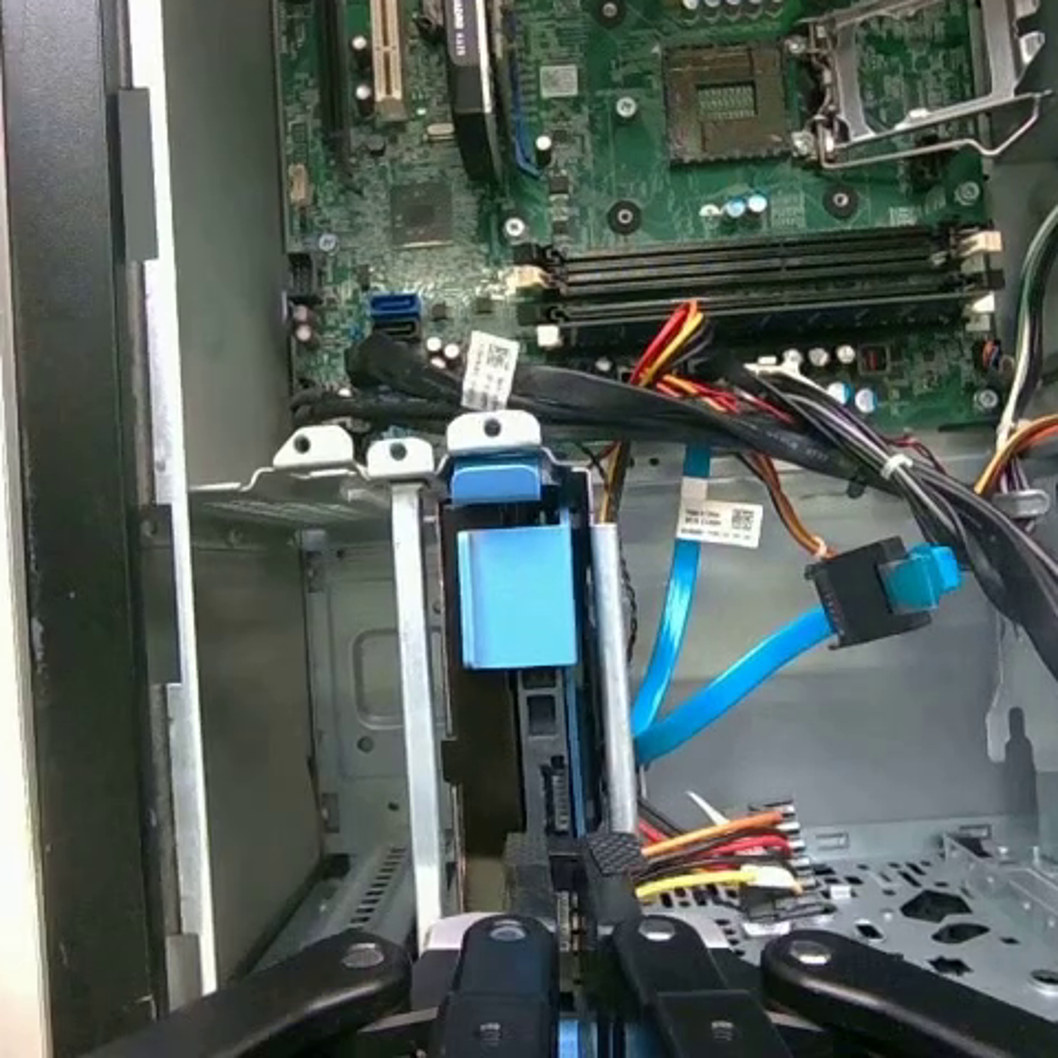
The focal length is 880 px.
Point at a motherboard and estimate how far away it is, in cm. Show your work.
Location: (538, 175)
Edge pixels: (287, 214), (986, 214)
Size in pixels = 986 - 287 = 699 px
True size: about 24.3 cm
Depth = focal length * true size / size in pixels = 880 * 24.3 / 699 = 30.6 cm
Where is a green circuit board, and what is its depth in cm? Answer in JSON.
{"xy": [400, 221], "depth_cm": 30.7}
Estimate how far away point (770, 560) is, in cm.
31.6
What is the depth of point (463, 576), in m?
0.16
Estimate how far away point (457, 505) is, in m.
0.17
